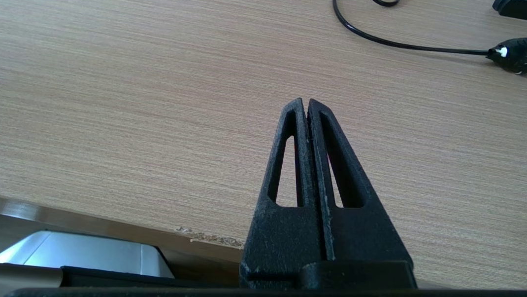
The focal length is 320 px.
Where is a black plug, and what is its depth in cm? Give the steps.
Pixel: (519, 54)
Endpoints: (513, 39), (521, 74)
Apparent span = √((521 - 513)² + (74 - 39)²) = 36 px
Actual span ≈ 3.4 cm
Depth = focal length · actual span / apparent span = 320 · 3.4 / 36 = 30.2 cm
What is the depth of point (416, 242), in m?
0.190
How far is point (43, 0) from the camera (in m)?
0.296
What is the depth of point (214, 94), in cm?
24.9
